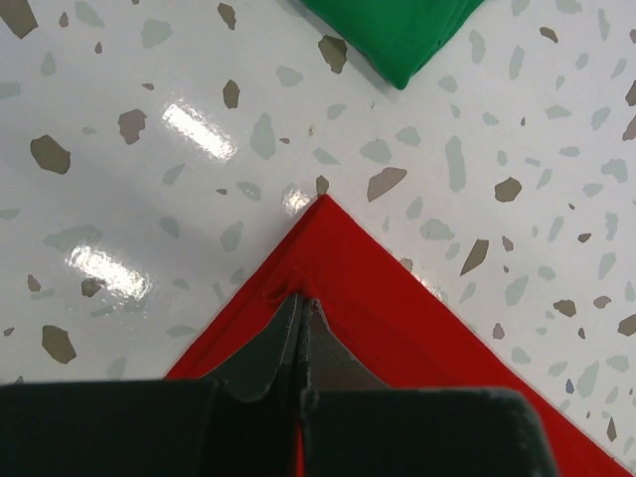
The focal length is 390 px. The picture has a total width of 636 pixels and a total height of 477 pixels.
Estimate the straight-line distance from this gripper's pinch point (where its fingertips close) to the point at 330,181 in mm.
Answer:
85

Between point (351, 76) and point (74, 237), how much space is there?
0.162 metres

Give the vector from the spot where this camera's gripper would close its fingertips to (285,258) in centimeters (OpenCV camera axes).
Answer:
(-1.2, -1.5, 5.8)

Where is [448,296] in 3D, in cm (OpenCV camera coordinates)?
(7.5, 3.3, 23.4)

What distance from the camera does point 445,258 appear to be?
23.1cm

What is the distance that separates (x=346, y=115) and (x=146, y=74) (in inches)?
3.98

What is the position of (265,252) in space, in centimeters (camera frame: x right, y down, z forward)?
(-3.1, 0.6, 20.7)

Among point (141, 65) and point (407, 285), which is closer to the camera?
point (141, 65)

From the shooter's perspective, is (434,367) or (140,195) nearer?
(140,195)

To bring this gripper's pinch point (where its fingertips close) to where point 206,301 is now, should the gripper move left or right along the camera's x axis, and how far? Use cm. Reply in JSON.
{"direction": "left", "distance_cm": 5.4}

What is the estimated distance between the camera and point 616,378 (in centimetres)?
27.0

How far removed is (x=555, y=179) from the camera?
0.242 metres

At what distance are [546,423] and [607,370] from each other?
0.059 m

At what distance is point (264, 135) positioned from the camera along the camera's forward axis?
7.89 inches

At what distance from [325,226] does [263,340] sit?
11.8 centimetres

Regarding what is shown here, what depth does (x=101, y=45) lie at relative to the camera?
0.590 feet

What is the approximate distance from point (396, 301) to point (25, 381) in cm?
19.5

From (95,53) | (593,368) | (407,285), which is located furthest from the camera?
(593,368)

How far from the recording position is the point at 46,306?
0.611 ft

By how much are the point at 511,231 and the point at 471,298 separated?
0.049 metres

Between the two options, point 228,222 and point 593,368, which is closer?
point 228,222

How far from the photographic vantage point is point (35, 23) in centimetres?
17.3

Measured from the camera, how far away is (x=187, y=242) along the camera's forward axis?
0.648ft

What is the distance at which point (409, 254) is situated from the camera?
0.225 m

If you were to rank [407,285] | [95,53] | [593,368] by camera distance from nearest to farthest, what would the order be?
[95,53], [407,285], [593,368]

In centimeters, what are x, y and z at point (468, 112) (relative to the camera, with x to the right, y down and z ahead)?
(8.4, -7.5, 22.4)

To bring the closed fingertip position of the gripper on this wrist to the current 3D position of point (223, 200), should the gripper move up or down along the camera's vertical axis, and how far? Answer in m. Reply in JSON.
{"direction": "up", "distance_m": 0.046}
